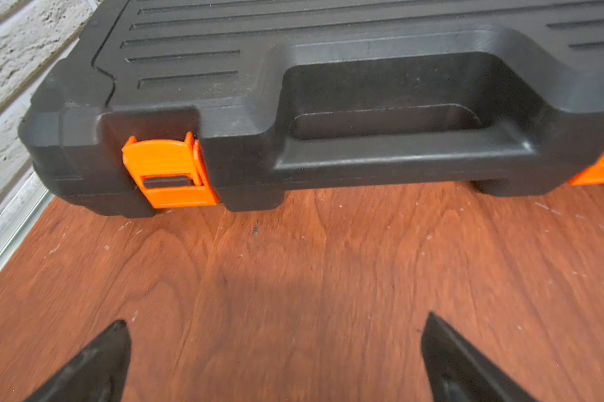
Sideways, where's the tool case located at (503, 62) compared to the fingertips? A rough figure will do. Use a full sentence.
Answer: Measured sideways from the fingers, the position of the tool case is 0.11 m right.
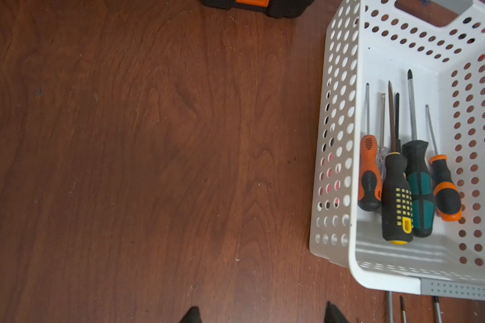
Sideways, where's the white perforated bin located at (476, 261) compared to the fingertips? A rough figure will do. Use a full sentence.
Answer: Measured sideways from the fingers, the position of the white perforated bin is 0.25 m right.
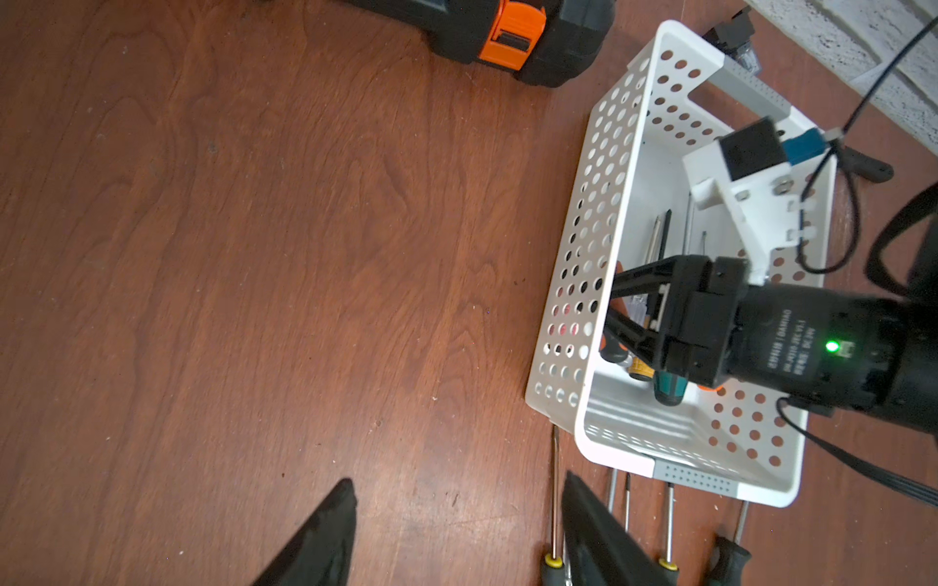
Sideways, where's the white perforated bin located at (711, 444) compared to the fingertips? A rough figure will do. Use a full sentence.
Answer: Measured sideways from the fingers, the position of the white perforated bin is 0.24 m right.
